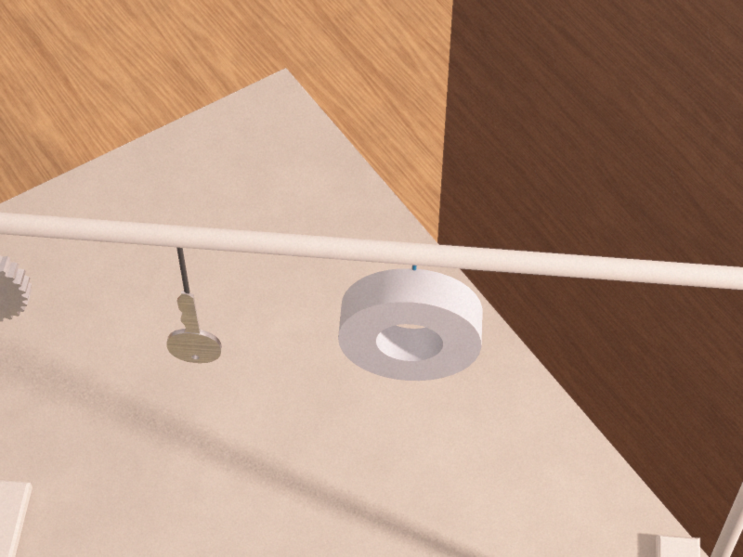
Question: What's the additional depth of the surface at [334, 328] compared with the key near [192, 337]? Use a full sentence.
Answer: With the key near [192, 337] set to zero depth, the surface at [334, 328] sits at 42.4 cm.

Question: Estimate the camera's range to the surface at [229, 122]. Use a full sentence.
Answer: The distance between the lens and the surface at [229, 122] is 130.9 cm.

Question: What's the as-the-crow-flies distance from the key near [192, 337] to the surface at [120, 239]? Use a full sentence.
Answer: Measured in 3D, the distance from the key near [192, 337] to the surface at [120, 239] is 8.7 cm.

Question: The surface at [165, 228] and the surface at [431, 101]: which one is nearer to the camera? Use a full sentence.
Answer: Of the surface at [165, 228] and the surface at [431, 101], the lower depth value goes to the surface at [165, 228].

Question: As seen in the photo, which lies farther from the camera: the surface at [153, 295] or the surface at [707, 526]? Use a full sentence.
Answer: When the surface at [153, 295] and the surface at [707, 526] are compared by camera distance, the farther is the surface at [707, 526].

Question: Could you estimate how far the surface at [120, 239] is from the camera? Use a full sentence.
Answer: From where the picture was taken, the surface at [120, 239] is about 69.3 cm away.

